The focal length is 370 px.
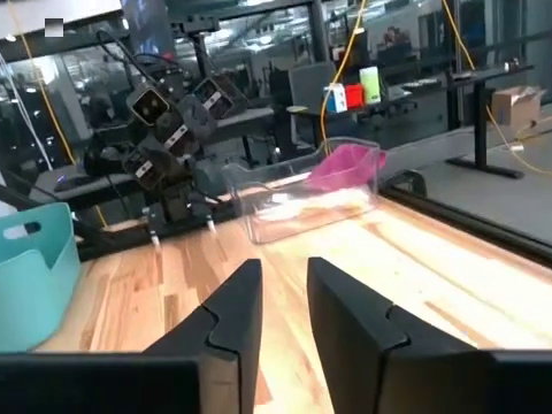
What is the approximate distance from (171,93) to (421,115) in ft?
13.939

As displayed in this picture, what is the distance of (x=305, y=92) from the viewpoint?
324.2 cm

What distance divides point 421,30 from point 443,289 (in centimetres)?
406.6

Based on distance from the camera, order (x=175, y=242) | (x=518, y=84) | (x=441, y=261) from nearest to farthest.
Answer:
(x=441, y=261) < (x=175, y=242) < (x=518, y=84)

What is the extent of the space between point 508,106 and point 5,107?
15.894 feet

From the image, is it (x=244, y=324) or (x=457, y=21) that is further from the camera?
(x=457, y=21)

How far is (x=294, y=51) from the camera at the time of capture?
3.793 meters

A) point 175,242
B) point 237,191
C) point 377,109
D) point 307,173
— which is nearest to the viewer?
point 237,191

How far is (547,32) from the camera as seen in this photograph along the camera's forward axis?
4501 mm

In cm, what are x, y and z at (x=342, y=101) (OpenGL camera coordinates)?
(41.2, 66.3, -237.0)

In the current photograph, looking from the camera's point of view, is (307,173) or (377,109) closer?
(307,173)

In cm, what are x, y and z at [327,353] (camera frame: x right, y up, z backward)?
(1.2, -3.4, -8.7)

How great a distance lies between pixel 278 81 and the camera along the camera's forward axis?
3803 mm

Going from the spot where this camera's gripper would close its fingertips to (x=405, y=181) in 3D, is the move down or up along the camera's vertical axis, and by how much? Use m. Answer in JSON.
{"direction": "up", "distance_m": 0.065}

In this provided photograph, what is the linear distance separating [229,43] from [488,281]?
3781 mm

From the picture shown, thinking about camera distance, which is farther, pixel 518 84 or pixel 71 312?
pixel 518 84

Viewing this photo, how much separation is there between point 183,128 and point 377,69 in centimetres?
210.7

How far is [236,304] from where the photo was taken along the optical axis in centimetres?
7.4

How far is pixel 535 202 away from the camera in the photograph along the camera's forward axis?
243.3cm

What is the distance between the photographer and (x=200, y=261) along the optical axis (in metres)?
0.578

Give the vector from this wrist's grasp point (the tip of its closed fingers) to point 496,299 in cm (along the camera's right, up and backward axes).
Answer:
(21.3, -7.3, -27.0)

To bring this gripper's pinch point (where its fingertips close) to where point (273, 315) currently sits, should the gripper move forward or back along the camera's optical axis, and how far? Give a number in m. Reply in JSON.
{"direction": "forward", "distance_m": 0.307}

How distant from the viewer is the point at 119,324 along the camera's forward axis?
452 millimetres

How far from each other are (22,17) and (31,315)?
3970mm

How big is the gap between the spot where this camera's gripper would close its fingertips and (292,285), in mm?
368

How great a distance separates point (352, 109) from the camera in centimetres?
239.1

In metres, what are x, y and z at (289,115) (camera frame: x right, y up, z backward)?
(0.122, 0.883, -3.612)
